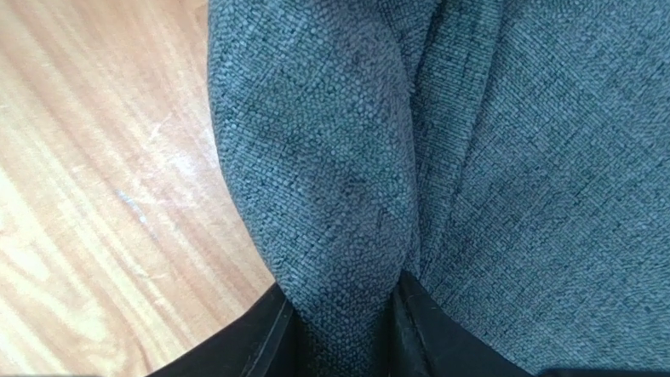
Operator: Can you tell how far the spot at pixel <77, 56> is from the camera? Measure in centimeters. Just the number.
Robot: 16.1
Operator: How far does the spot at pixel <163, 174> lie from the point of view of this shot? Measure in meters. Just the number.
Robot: 0.161
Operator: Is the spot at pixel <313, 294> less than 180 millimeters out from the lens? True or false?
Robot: true
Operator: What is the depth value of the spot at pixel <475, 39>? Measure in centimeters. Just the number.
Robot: 14.0
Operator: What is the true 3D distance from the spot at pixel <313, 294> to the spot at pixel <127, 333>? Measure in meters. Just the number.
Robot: 0.081
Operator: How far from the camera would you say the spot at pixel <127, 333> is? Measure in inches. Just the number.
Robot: 6.5
